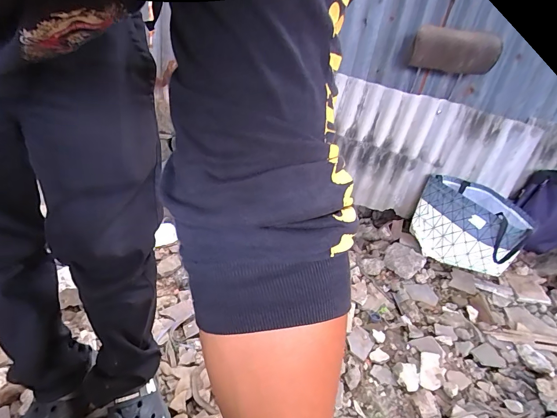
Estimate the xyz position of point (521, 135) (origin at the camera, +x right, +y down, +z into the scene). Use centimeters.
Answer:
(82.7, -25.0, 115.9)

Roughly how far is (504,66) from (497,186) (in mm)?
432

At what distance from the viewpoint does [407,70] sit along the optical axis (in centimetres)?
119.8

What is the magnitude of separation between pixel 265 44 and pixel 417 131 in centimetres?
128.0

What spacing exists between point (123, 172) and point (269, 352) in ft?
1.154

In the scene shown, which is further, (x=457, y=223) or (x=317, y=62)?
(x=457, y=223)

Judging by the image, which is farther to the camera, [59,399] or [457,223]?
[457,223]

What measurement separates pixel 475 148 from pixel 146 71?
1191mm

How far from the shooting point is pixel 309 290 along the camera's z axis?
0.565 feet

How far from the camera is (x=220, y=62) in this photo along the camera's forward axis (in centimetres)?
15.1

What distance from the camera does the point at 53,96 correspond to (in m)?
0.391

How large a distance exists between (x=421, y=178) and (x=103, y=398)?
1233 millimetres

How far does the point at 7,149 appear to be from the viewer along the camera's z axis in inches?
16.87

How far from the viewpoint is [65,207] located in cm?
45.2

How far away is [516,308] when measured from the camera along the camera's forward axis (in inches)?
42.47

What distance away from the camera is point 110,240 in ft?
1.557

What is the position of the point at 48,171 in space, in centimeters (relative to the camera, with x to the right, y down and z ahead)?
(-29.7, -4.9, 44.1)

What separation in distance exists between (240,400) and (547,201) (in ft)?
4.240

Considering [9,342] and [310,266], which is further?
[9,342]

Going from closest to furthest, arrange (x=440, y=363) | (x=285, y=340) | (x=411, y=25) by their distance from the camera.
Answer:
(x=285, y=340) → (x=440, y=363) → (x=411, y=25)

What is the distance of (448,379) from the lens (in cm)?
84.9

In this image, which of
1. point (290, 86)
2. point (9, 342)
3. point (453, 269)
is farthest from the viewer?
point (453, 269)

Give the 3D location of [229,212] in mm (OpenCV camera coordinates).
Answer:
(-22, 1, 153)
